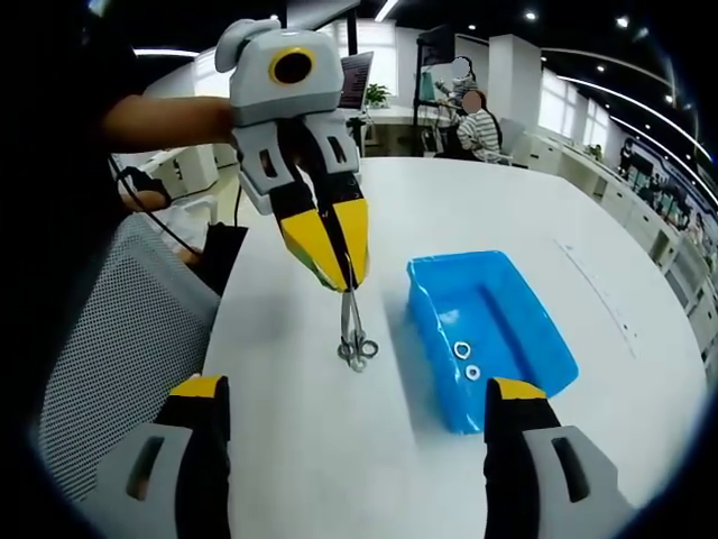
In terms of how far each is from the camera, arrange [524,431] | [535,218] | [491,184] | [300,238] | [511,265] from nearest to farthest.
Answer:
[524,431] → [300,238] → [511,265] → [535,218] → [491,184]

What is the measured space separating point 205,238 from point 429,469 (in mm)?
908

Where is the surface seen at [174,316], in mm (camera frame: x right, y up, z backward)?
(-209, -47, -204)

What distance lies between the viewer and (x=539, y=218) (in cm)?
41.2

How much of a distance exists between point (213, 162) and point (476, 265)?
3647mm

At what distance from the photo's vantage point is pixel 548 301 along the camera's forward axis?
0.813ft

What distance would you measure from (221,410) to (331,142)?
0.543 feet

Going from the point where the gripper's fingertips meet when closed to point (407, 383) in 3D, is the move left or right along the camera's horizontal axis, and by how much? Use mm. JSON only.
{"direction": "right", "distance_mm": 38}

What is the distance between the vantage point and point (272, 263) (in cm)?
31.2

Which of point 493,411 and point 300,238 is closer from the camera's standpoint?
point 493,411

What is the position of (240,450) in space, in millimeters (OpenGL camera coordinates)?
(-101, -148, -140)

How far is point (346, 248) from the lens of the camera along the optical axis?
12.8cm

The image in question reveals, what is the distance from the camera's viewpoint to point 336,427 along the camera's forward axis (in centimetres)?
16.4

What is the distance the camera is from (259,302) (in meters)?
0.262

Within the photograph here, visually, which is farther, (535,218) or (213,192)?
(213,192)

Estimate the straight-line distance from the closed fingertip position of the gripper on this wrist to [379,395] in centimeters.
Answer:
7.3

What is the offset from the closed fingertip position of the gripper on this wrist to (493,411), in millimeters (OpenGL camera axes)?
(51, 5, 50)

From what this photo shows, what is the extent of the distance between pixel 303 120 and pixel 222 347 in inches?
8.98

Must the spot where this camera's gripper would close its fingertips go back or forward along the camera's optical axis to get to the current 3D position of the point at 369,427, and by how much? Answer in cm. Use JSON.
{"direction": "forward", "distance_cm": 3.9}

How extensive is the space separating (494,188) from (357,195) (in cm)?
54.6

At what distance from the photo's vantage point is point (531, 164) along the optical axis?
3055 millimetres

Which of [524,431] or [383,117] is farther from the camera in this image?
[383,117]

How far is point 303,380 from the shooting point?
195mm

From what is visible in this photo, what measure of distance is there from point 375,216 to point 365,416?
0.313 meters

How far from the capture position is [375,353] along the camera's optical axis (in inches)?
8.46

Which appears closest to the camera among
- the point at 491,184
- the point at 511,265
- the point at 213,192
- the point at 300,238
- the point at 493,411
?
the point at 493,411

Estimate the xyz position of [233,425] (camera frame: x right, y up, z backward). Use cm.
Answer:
(-11.2, -13.3, -15.7)
